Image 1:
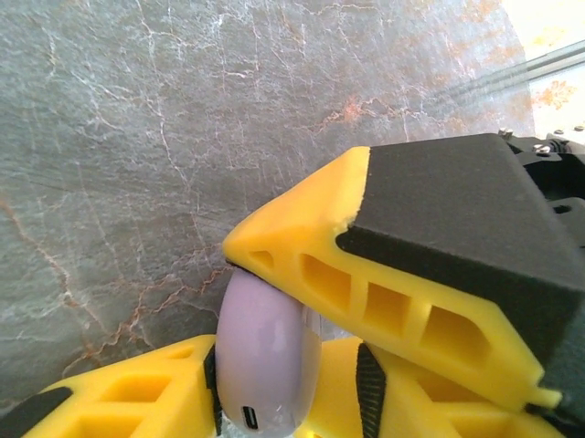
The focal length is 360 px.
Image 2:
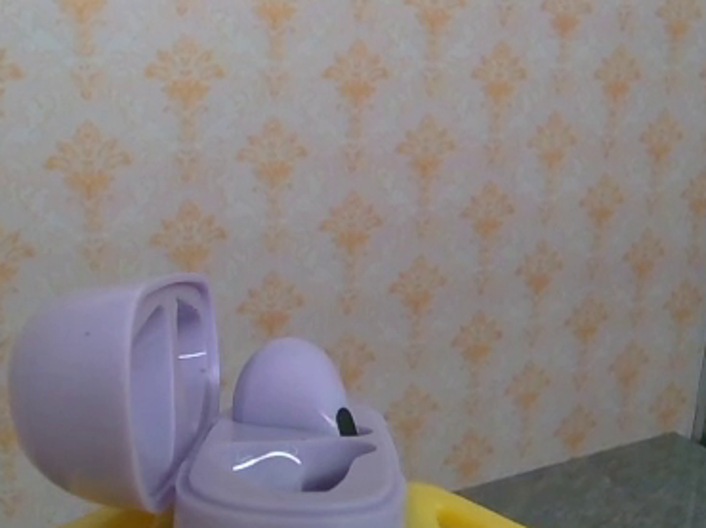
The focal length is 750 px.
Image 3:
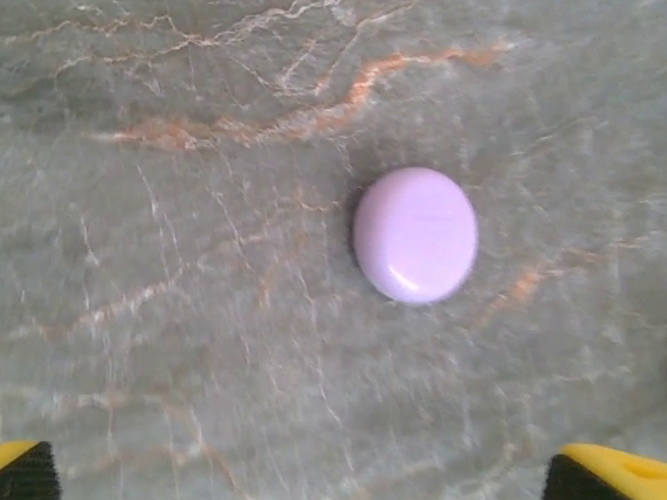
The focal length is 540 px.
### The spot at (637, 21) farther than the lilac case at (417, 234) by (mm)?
~98mm.

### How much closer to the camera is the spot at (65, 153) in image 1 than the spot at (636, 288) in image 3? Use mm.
197mm.

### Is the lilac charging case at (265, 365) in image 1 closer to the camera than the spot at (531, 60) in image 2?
Yes.

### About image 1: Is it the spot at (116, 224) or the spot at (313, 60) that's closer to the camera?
The spot at (116, 224).

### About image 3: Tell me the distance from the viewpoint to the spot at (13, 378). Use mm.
~144mm.

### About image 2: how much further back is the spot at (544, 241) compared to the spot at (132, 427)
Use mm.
~687mm.

